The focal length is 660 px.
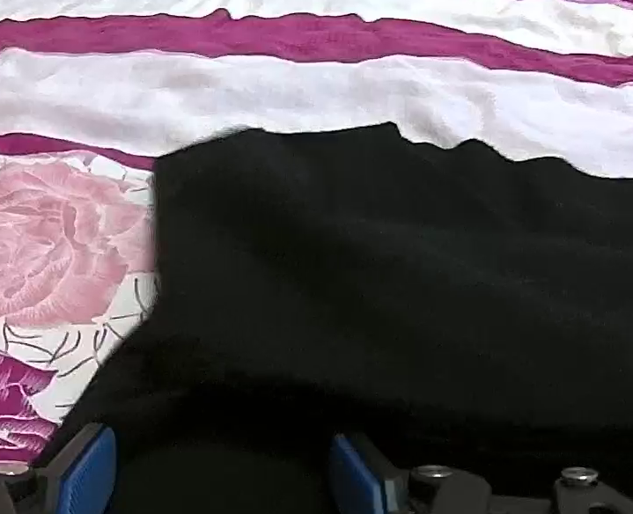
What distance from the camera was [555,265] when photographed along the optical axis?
0.225 meters

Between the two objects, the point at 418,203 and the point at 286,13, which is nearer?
the point at 418,203

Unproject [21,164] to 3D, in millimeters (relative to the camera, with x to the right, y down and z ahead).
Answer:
(-141, -46, 294)

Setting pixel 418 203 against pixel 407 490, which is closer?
pixel 407 490

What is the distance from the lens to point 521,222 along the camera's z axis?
27.8 cm

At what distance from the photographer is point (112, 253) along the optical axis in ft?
0.780

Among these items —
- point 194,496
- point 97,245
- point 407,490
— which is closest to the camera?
point 407,490

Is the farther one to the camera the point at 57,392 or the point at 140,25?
the point at 140,25

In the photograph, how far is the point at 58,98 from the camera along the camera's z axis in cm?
36.2

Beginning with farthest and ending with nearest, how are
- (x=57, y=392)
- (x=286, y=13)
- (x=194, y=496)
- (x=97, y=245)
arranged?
(x=286, y=13) > (x=97, y=245) > (x=57, y=392) > (x=194, y=496)

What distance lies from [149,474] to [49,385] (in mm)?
53

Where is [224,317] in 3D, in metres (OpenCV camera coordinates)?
(-0.025, 0.017, 0.180)

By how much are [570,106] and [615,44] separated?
31.1 cm

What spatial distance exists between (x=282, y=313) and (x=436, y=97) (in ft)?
0.809

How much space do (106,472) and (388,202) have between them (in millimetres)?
184

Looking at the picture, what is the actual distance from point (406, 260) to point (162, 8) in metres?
0.582

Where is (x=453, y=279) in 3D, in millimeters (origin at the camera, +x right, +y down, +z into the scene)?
(41, 6, 195)

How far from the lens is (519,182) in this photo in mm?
309

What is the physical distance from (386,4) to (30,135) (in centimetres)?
48.6

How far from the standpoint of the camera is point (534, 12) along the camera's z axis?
692 millimetres

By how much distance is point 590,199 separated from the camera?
304 millimetres

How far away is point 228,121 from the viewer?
0.358 m

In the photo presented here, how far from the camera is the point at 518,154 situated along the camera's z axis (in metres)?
0.345
